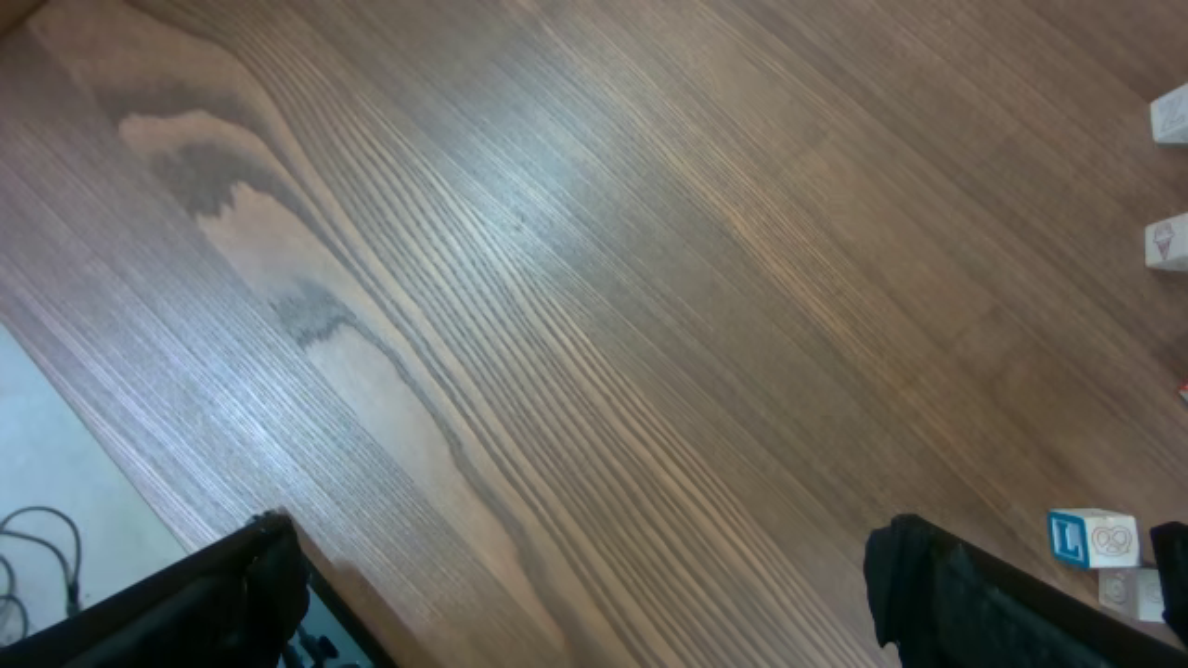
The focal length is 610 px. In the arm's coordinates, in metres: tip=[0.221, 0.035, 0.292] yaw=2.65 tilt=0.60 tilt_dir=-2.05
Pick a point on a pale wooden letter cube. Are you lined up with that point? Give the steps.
Pale wooden letter cube: pixel (1090, 535)
Spot straight below the gripper: (595, 452)
Gap right in the picture ≈ 0.299 m
Gap up in the picture ≈ -0.046 m
Picture right, in the arm's axes = (cos(yaw), sin(yaw)) = (cos(2.65), sin(2.65)) = (-0.882, 0.472)
Picture up, in the arm's axes = (-sin(yaw), cos(yaw)) = (-0.472, -0.882)
Move = gap right × picture right + gap up × picture up = 0.299 × (-0.882, 0.472) + (-0.046) × (-0.472, -0.882) = (-0.242, 0.182) m
New position = tip + move = (0.221, 0.035) + (-0.242, 0.182) = (-0.021, 0.217) m
Distance to move = √((-0.242)² + 0.182²) = 0.303 m
Lined up (within 0.02 m)? 0.303 ≥ 0.02, so no
